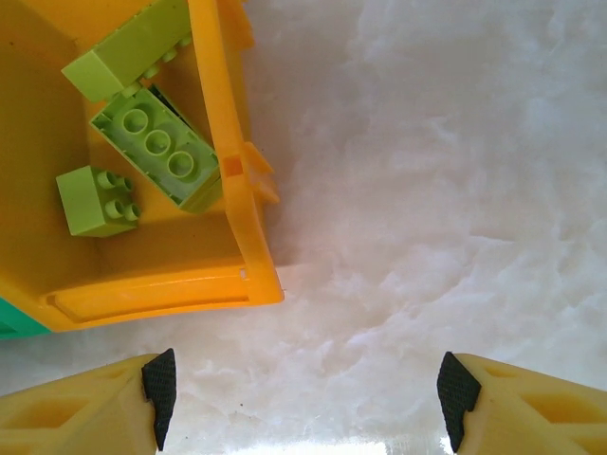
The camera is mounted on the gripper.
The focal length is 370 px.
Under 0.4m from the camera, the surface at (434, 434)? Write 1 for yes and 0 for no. 1
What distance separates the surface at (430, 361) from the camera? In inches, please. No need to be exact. 8in
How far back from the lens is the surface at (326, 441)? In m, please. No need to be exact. 0.20m
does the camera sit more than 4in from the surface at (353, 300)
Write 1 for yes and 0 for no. 1
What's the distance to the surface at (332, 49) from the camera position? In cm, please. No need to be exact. 21cm
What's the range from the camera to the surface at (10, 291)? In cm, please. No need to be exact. 16cm
